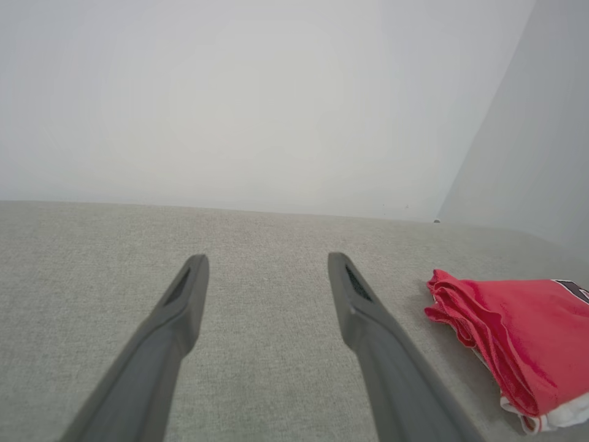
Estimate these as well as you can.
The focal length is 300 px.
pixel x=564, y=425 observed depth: 8.3 inches
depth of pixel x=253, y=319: 9.7 inches
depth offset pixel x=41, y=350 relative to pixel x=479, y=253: -9.9 inches
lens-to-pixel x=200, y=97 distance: 19.4 inches
